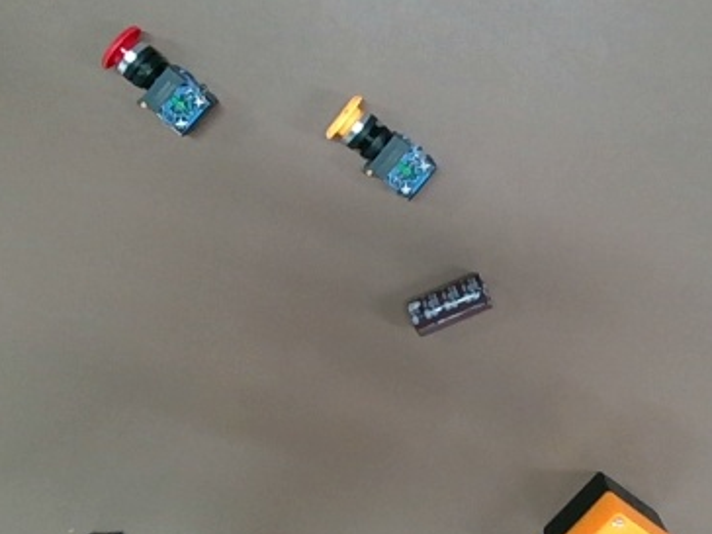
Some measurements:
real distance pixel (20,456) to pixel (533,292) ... 18 in
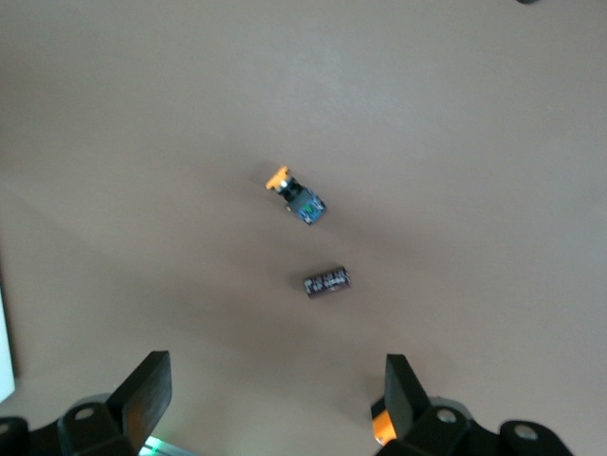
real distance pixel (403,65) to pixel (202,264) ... 15 in
